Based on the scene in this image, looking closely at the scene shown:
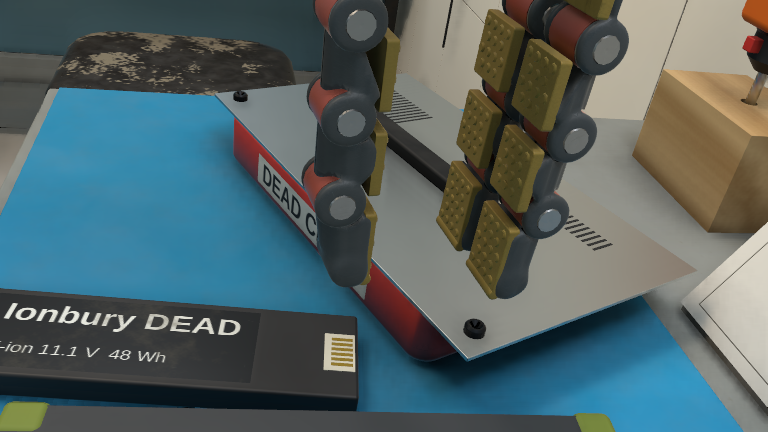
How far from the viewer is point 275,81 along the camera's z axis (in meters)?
1.472

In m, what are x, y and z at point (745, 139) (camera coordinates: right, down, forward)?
(0.218, -0.046, 0.432)

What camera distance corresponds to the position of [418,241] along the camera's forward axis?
0.346 metres

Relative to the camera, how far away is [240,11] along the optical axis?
2429mm

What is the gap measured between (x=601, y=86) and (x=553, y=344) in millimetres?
624

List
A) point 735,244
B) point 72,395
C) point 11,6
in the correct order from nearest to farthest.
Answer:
point 72,395, point 735,244, point 11,6

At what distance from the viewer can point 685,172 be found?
486 mm

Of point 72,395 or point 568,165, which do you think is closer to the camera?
point 72,395

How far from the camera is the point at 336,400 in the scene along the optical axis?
28.3 cm

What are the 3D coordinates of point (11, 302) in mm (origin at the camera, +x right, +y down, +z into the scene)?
(-156, 36, 300)

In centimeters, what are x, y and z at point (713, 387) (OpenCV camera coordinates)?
(15.5, 8.1, 33.8)

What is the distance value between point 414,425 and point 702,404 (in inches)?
6.10

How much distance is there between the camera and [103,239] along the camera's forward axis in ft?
1.198

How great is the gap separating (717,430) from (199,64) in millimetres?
1351

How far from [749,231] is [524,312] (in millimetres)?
241

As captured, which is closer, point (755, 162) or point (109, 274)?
point (109, 274)

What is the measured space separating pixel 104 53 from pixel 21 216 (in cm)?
120.6

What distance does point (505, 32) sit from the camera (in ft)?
0.678

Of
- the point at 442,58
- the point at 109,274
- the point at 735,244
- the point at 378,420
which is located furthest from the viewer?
the point at 442,58

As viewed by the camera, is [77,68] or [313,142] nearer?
[313,142]

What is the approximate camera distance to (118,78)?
137.3cm

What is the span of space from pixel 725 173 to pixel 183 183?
13.08 inches

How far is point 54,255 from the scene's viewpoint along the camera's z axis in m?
0.349
